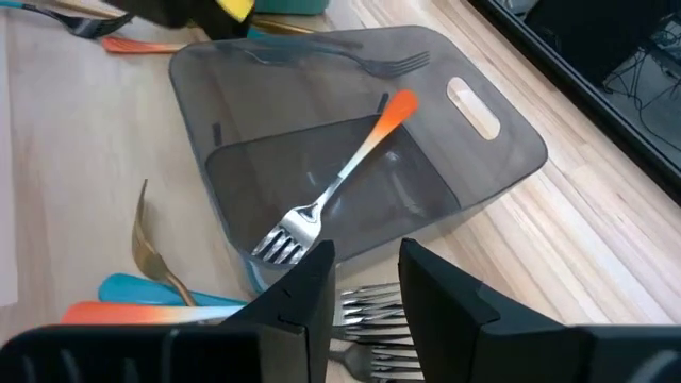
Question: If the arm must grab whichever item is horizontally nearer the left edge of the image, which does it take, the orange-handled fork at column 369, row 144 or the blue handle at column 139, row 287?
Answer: The blue handle

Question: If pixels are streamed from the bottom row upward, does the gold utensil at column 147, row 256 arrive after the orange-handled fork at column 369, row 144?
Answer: No

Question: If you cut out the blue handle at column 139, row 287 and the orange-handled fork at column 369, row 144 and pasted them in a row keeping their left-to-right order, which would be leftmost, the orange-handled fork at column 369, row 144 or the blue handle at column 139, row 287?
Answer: The blue handle

